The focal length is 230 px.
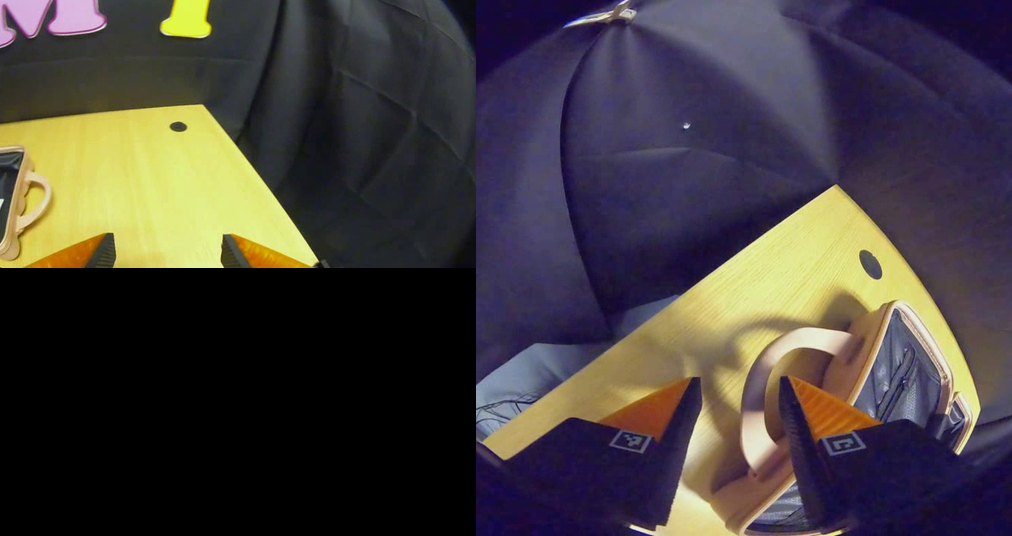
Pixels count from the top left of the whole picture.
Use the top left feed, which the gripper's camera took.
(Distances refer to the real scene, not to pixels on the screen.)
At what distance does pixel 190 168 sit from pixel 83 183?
0.868 ft

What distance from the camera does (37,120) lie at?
489 millimetres

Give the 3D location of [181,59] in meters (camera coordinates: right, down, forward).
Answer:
(-0.164, -0.272, 0.643)

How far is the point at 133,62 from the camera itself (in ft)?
1.815

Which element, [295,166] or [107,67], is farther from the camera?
[295,166]

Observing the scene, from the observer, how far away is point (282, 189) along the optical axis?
3.241ft

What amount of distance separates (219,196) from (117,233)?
238 mm

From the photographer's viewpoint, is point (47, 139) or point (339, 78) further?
point (339, 78)

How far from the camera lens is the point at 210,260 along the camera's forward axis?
33.6 centimetres

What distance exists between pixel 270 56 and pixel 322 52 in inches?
8.83

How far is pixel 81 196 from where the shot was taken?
0.356 meters

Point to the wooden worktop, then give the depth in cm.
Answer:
(149,178), 46.7 cm

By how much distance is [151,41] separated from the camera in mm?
540

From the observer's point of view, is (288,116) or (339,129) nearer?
(339,129)

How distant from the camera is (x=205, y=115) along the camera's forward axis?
79.3cm

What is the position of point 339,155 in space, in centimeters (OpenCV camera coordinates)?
(39.9, 8.4, 78.0)

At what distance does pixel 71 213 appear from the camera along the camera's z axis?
0.312 metres

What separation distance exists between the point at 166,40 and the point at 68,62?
29.3cm
